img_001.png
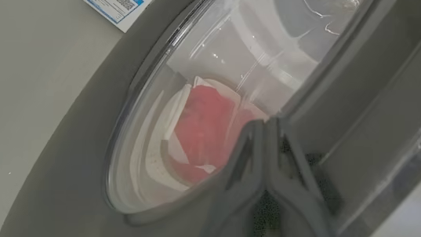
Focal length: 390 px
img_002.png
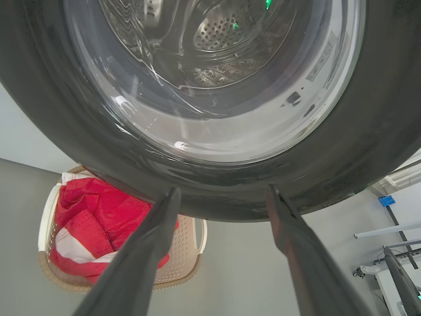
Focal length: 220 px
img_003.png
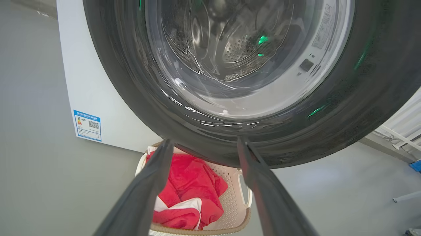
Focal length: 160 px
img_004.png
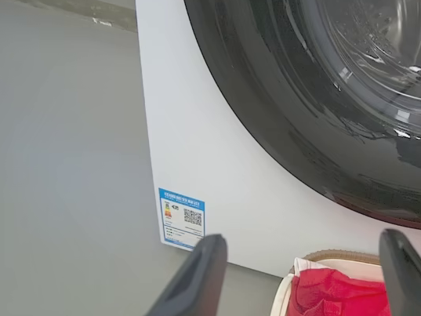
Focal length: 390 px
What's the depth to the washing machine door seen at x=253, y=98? 355mm
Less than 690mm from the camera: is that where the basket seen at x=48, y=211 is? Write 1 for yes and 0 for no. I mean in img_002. 1
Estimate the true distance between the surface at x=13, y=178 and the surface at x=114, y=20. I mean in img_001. 291mm
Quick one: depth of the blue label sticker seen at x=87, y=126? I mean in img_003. 413mm
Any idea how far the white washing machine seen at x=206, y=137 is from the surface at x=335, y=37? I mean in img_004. 177mm
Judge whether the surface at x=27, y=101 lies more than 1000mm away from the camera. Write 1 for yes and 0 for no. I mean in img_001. 0
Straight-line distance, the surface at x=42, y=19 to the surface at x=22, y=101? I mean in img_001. 136mm
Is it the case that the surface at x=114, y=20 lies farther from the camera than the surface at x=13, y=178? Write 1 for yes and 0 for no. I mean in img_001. 1
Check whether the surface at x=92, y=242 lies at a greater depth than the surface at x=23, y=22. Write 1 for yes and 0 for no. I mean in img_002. 1
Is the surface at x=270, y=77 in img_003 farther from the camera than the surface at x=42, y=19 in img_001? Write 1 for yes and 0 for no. 0
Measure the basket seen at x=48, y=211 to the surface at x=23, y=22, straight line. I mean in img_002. 250mm
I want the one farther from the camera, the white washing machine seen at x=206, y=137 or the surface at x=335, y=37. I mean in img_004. The white washing machine seen at x=206, y=137
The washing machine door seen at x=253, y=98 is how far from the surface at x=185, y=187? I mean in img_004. 184mm
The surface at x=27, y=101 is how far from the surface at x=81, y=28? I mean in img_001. 150mm
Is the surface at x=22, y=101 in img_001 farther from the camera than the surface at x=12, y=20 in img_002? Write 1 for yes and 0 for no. 1
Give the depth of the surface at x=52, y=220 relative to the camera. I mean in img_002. 352mm
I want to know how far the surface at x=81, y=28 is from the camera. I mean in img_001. 680mm
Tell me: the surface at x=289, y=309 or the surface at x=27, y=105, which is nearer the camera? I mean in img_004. The surface at x=289, y=309
